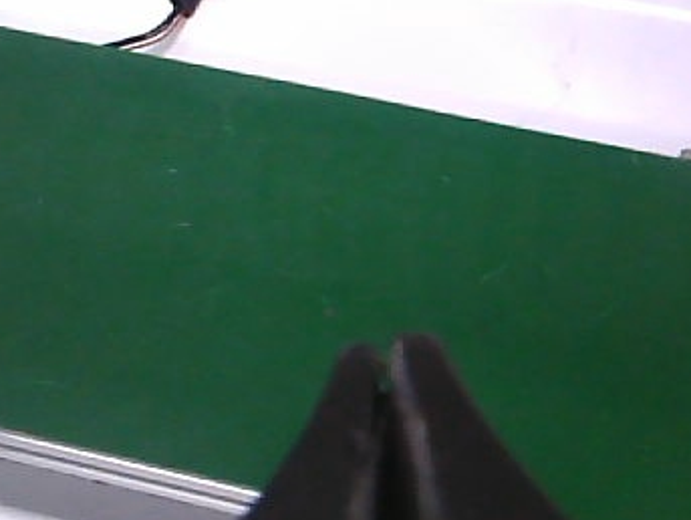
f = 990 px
how far apart pixel (236,383) and pixel (69,269)
Measure in inches. A rough figure will do. Don't use digits.
Answer:
three inches
how far apart pixel (347,9) and pixel (553,11)
Measure in inches. A rough figure will do. Don't use digits.
Answer:
four inches
how far apart pixel (135,200) and pixel (63,313)
Measure in inches. A rough figure will do. Don't use digits.
Answer:
two inches
Looking at this photo, what's the depth of pixel (135,200)? Measure in inches. A rough figure will do. Don't use digits.
Answer:
thirteen inches
